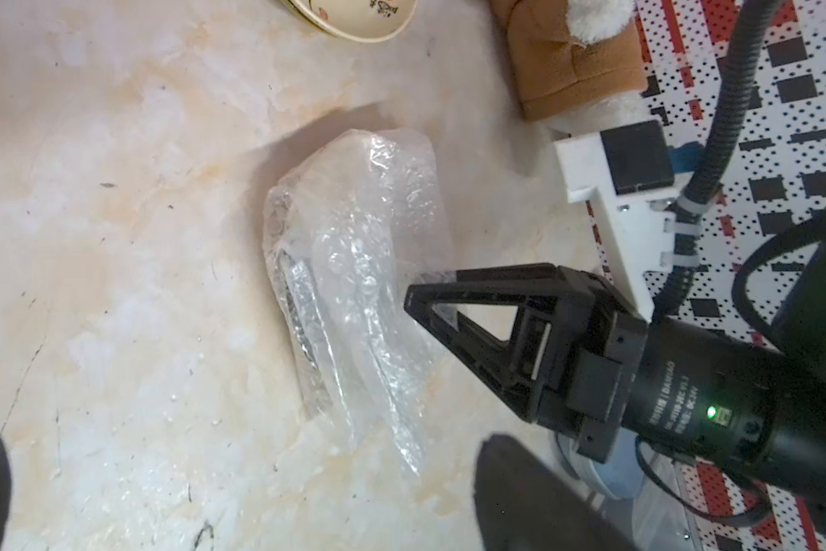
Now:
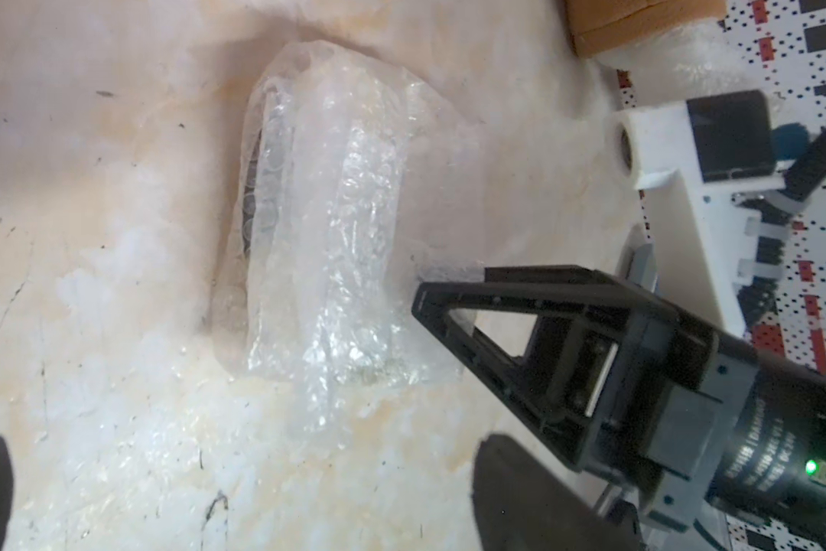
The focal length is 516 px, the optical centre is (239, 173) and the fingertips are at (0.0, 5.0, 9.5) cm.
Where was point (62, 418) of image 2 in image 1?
[73, 457]
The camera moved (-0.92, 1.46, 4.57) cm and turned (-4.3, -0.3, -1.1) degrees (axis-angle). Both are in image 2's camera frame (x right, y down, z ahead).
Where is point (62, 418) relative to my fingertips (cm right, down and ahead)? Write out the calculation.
Same point in image 1: (73, 457)
Lens distortion: small
Without the rotation = (73, 457) rotated by (4.3, 0.3, 1.1) degrees = (77, 405)
Disparity in x = 77 - 62 = 15 px
Pixels from centre = 77 - 239 = -162 px
Depth = (focal length * move right - pixels from centre * move ahead) / disparity = (516 * (-0.92) - (-162) * 4.57) / 15 = (-474.72 - (-740.34)) / 15 = 265.62 / 15 = 17.7 cm
Right of the camera: about -6.1 cm
Down from the camera: about 7.9 cm
From the fingertips = (right, down, depth) - fingertips = (-6.1, 7.9, 17.7) - (0.0, 5.0, 9.5) = (-6.1, 2.9, 8.2) cm
Would the fingertips close on that exact spot? no
